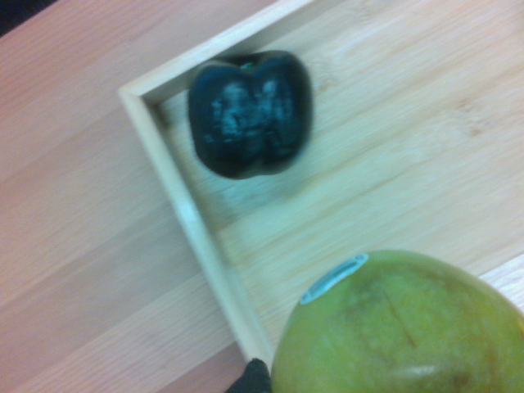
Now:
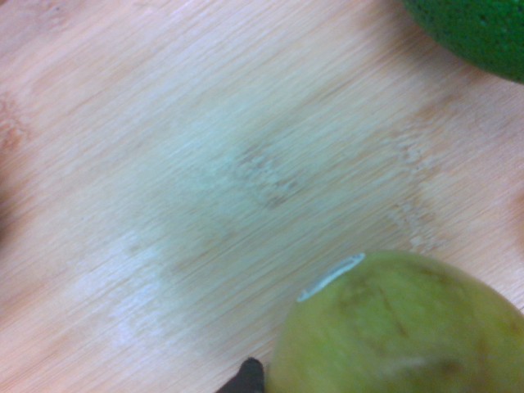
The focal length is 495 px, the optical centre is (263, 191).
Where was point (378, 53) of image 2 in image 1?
out of view
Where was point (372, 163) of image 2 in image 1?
out of view
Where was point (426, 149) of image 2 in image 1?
out of view
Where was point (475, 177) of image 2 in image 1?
out of view
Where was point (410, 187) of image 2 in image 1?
out of view
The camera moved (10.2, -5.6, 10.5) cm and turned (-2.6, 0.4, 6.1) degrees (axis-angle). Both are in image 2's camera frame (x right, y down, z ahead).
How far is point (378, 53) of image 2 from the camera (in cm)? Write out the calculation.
Same point in image 1: out of view, so can't triangulate
Estimated depth ≈ 14.8 cm
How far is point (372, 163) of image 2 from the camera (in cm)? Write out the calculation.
Same point in image 1: out of view, so can't triangulate
Estimated depth ≈ 15.1 cm
